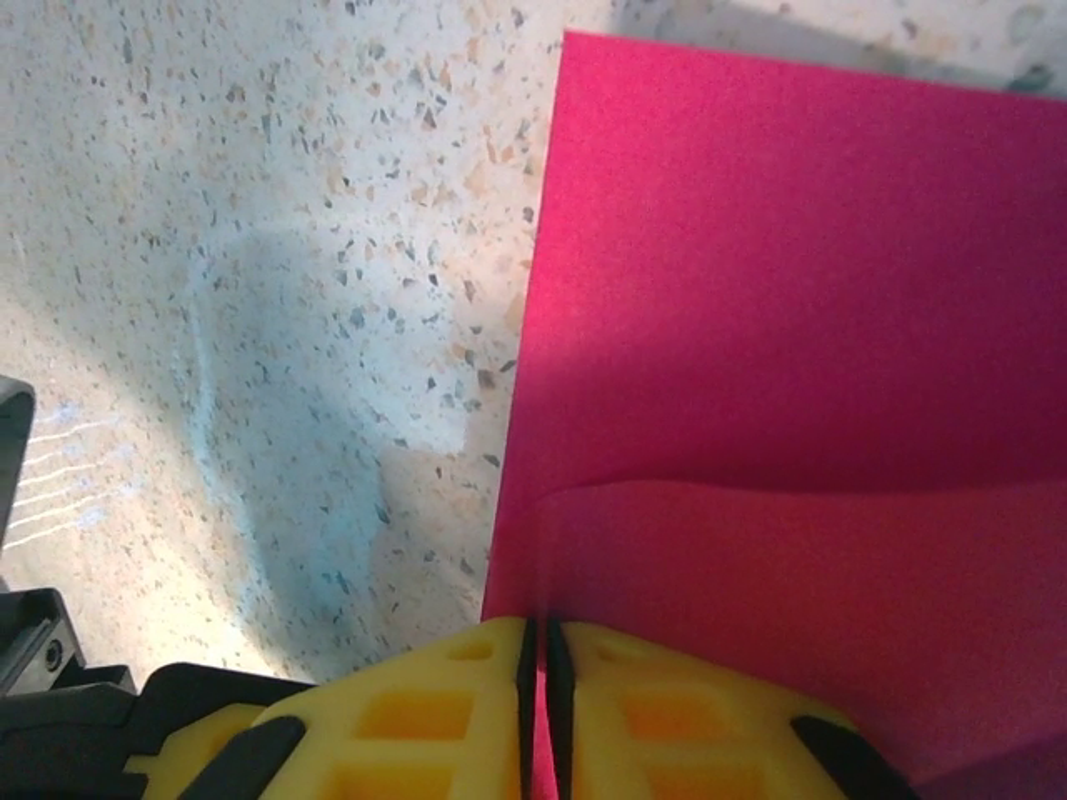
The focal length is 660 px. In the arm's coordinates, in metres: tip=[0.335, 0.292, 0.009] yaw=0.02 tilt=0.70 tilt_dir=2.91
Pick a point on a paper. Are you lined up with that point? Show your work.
Paper: pixel (787, 457)
Where the gripper would land, going straight down: (547, 647)
Error right in the picture ≈ 0.031 m
Error up in the picture ≈ 0.037 m
Picture right, in the arm's axes = (cos(yaw), sin(yaw)) = (cos(0.02), sin(0.02)) = (1.000, 0.020)
Picture up, in the arm's axes = (-sin(yaw), cos(yaw)) = (-0.020, 1.000)
Move = error right × picture right + error up × picture up = 0.031 × (1.000, 0.020) + 0.037 × (-0.020, 1.000) = (0.030, 0.038) m
Target = tip + move = (0.335, 0.292) + (0.030, 0.038) = (0.365, 0.330) m
Distance to move = √(0.030² + 0.038²) = 0.048 m
Lined up (within 0.02 m)? 0.048 ≥ 0.02, so no
